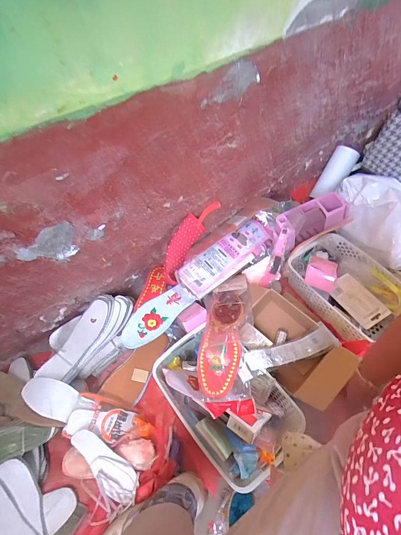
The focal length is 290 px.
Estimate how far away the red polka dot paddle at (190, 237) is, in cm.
80.3
